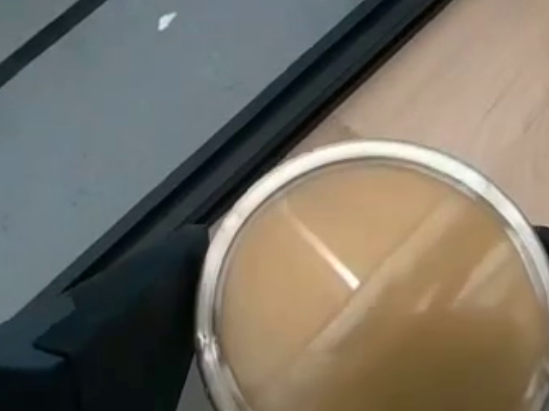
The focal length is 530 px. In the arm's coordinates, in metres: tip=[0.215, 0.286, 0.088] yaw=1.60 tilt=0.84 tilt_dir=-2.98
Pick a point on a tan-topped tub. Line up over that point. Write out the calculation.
Tan-topped tub: pixel (381, 293)
Where the gripper would land: (366, 256)
Offset right in the picture ≈ 0.004 m
Offset up in the picture ≈ -0.013 m
Picture right, in the arm's axes = (cos(yaw), sin(yaw)) = (cos(1.60), sin(1.60)) = (-0.029, 1.000)
Picture up, in the arm's axes = (-sin(yaw), cos(yaw)) = (-1.000, -0.029)
Move = offset right × picture right + offset up × picture up = 0.004 × (-0.029, 1.000) + (-0.013) × (-1.000, -0.029) = (0.013, 0.004) m
Target = tip + move = (0.215, 0.286) + (0.013, 0.004) = (0.228, 0.290) m
Distance to move = √(0.013² + 0.004²) = 0.014 m
Lined up already (within 0.02 m)? 0.014 < 0.02, so yes
